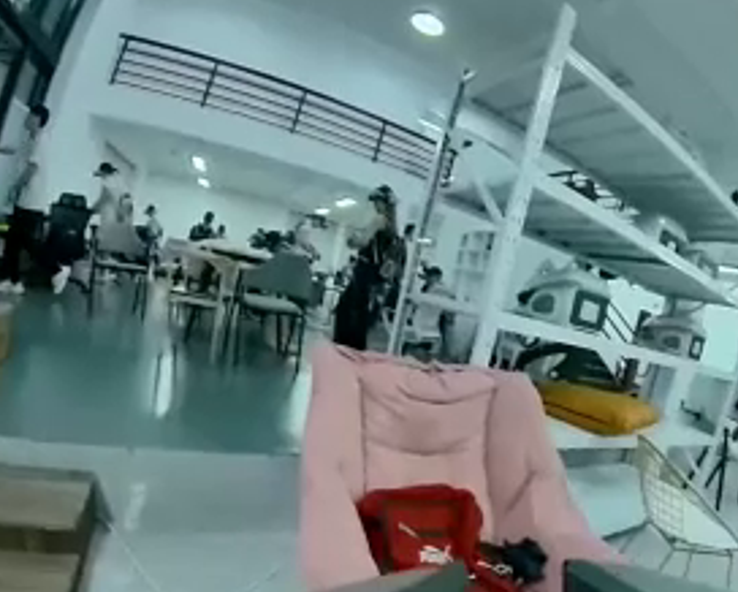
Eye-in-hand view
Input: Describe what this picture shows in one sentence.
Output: A tilted view of a large, bright indoor space shows a pink padded chair with a red bag on it, white shelving to the right, and people, tables and more chairs in the background.
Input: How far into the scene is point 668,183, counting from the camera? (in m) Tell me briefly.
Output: Roughly 1.57 m.
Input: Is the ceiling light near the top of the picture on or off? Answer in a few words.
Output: It is on.
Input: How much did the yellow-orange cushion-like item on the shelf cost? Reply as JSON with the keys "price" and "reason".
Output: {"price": null, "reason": "The photo doesn't show what it cost."}
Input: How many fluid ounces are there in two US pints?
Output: Two US pints make 32 US fluid ounces.
